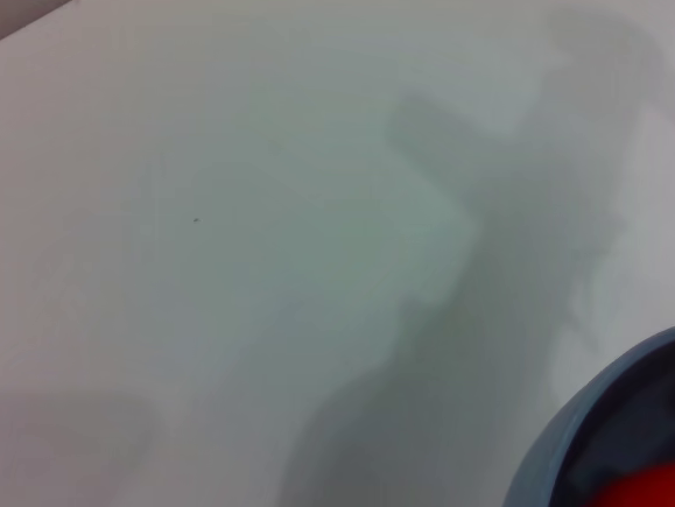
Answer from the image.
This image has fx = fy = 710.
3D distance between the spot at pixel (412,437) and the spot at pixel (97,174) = 0.18 m
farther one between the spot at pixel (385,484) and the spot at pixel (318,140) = The spot at pixel (318,140)
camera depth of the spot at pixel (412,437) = 0.28 m
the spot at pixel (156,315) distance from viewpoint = 0.29 m
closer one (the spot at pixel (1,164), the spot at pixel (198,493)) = The spot at pixel (198,493)
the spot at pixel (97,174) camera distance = 0.32 m
